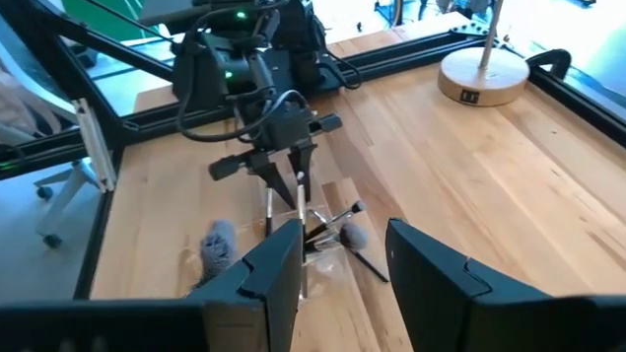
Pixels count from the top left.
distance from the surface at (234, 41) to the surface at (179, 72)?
0.068 m
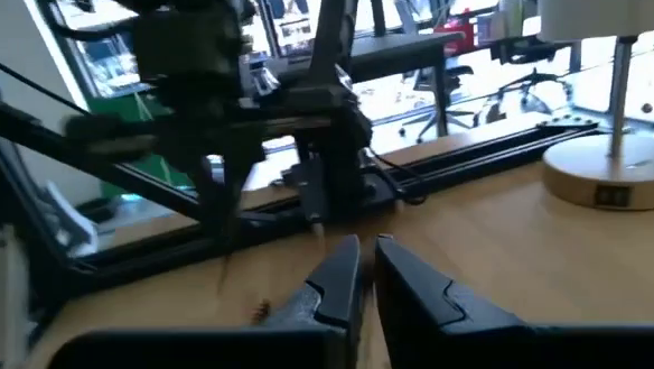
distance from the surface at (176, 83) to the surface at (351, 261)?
0.206 m
